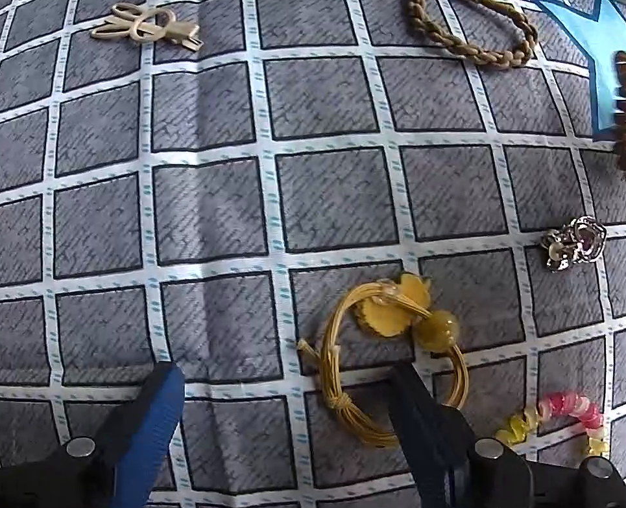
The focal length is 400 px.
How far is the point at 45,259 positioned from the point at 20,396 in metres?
0.055

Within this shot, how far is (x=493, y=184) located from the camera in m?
0.138

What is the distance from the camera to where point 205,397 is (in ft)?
0.399

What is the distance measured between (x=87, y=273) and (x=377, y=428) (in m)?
0.113

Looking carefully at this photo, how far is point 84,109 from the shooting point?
0.439 feet

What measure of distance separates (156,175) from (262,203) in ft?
0.127

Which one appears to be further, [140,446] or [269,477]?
[269,477]

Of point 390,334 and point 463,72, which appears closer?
point 390,334

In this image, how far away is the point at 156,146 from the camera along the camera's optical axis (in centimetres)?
13.1

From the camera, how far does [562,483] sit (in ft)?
0.212

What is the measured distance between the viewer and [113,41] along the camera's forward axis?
0.457 feet

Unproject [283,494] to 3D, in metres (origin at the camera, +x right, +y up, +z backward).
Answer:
(-0.009, -0.082, -0.118)

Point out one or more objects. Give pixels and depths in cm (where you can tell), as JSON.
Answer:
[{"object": "pink-yellow bead bracelet", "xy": [563, 408]}, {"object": "grey checked cloth", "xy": [214, 186], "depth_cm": 13.2}, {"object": "yellow hair tie", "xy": [383, 341]}, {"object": "beige clip", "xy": [149, 27], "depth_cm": 13.8}, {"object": "braided tan hair tie", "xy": [470, 21]}, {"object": "silver brooch", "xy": [574, 244], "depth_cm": 13.1}]

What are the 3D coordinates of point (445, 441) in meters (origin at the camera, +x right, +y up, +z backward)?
(0.030, -0.041, -0.079)

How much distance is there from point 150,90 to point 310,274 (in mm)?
92

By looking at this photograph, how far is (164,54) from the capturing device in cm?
13.8

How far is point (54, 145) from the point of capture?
13.1 cm

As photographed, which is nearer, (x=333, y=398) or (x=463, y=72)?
(x=333, y=398)
